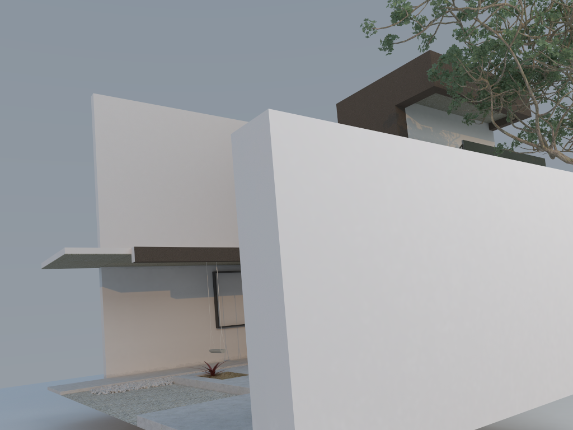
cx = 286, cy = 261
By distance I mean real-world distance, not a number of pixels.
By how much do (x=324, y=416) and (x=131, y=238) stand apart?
811 centimetres

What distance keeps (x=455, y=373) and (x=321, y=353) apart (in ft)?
4.55

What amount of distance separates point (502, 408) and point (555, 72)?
19.0ft

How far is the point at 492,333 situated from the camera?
14.0ft

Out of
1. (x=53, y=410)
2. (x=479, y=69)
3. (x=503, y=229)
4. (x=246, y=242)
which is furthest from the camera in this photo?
(x=53, y=410)

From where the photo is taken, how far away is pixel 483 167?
14.9ft

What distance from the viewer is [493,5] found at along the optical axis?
20.2 feet

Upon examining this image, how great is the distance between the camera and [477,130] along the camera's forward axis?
1202cm

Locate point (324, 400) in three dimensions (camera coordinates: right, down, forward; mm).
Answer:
(242, 875, 3114)

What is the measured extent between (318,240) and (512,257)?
2.36m

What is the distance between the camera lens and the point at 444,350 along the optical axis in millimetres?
3867

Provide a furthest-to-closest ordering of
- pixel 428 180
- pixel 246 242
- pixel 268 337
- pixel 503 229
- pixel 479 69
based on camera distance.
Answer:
pixel 479 69 → pixel 503 229 → pixel 428 180 → pixel 246 242 → pixel 268 337

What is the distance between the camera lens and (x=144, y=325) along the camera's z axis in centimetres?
1021

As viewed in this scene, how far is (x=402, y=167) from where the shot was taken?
3851 mm

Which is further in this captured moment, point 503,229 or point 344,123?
point 344,123

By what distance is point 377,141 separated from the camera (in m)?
3.72

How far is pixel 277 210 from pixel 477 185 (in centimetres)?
225

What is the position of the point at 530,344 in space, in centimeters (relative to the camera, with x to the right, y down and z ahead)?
(227, 77, 461)

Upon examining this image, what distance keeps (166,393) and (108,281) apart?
353 centimetres

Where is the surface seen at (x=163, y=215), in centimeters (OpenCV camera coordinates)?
(-269, -101, 1076)

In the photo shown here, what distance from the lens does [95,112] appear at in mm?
10189

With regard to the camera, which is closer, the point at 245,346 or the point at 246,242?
the point at 246,242
